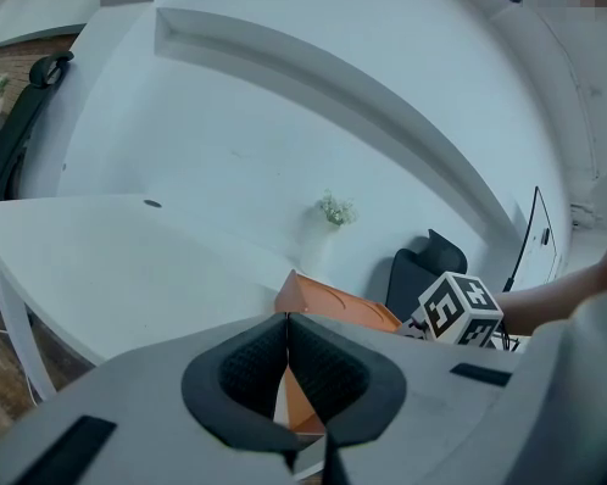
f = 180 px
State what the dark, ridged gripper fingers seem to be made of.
Black rubber or plastic

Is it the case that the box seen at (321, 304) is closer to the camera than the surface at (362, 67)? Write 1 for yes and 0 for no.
1

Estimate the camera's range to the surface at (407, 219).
33 inches.

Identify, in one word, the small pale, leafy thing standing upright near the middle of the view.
Flowers

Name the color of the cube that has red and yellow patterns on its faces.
Its patterns are black and white.

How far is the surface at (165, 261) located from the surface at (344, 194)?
27 inches.

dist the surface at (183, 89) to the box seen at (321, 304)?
36 inches.

